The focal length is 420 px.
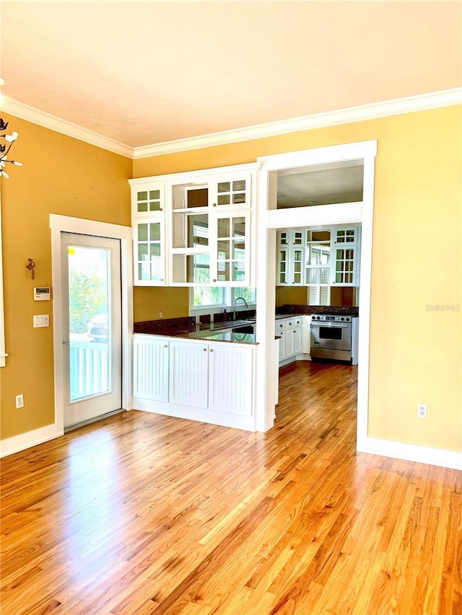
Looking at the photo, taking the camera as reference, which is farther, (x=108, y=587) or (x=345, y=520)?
(x=345, y=520)

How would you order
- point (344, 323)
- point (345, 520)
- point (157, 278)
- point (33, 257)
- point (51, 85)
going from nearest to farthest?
point (345, 520), point (51, 85), point (33, 257), point (157, 278), point (344, 323)

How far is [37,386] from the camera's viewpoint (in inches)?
150

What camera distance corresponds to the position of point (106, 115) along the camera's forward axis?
3.73 m

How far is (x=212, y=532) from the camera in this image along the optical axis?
2.50m

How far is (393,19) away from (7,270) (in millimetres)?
3303

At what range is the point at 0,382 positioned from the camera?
11.5 feet

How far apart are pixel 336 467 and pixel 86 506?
191 centimetres

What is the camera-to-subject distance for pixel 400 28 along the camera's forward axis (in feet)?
7.88

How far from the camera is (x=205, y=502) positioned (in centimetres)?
284

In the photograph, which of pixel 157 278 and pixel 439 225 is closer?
pixel 439 225

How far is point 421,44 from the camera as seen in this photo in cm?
256

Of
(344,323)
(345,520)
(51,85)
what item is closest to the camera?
(345,520)

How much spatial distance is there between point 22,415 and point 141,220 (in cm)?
234

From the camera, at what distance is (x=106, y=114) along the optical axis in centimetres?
370

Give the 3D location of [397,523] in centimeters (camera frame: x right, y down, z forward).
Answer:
(104, 135, 262)

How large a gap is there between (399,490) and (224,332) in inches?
106

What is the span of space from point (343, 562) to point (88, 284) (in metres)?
3.37

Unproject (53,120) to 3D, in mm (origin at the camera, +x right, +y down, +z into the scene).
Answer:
(-1613, -1702, 3805)

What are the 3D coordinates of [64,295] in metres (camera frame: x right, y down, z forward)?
(-1.62, -0.11, 4.07)

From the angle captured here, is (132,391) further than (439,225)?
Yes

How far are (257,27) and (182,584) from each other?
9.91 ft

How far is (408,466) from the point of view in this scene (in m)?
3.40
